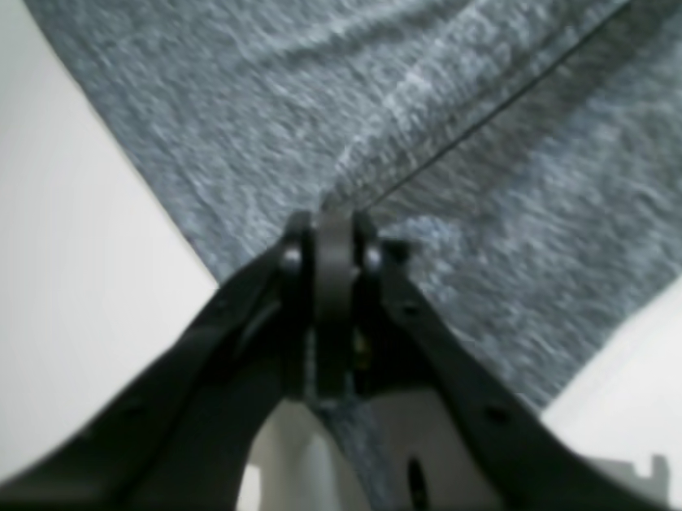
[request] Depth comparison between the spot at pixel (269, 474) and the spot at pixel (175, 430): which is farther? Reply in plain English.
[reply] The spot at pixel (269, 474) lies farther out.
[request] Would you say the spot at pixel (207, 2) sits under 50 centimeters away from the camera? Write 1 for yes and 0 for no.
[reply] 1
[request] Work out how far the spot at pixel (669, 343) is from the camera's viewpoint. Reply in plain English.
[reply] 12.1 centimeters, roughly.
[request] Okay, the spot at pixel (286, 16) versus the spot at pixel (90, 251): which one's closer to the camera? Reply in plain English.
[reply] The closer one is the spot at pixel (286, 16).
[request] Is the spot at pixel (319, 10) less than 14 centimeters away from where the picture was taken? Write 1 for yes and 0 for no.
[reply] 0
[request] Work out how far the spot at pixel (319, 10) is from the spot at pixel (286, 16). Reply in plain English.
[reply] Roughly 1.5 centimeters in a straight line.
